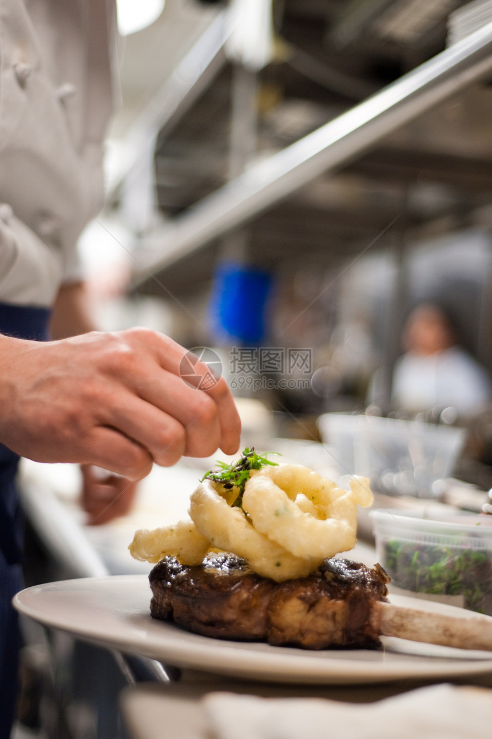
Before I do anything, I need to know how wide the fried batter ring at 300,523 is. A rough figure will do.
=> 7 cm
Report the depth value at the fried batter ring at 300,523. A rough figure will do.
=> 58 cm
camera to the green herb garnish at 239,471 distance pls
A rough figure will do.
=> 63 cm
